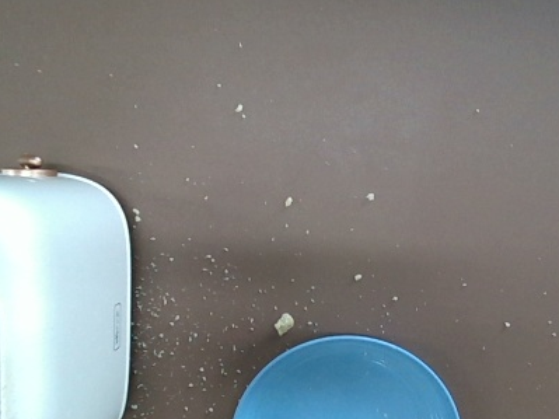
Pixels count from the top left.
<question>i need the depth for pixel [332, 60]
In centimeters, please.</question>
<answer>Roughly 44.7 cm.</answer>
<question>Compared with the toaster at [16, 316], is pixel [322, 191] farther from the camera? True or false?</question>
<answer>True.</answer>
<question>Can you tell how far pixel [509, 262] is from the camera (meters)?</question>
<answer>Roughly 0.446 m.</answer>
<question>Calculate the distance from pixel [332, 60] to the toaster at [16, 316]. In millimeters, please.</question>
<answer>Roughly 296 mm.</answer>
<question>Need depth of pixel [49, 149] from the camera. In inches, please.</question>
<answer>Roughly 18.4 in.</answer>
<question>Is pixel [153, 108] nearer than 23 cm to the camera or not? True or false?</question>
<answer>False.</answer>
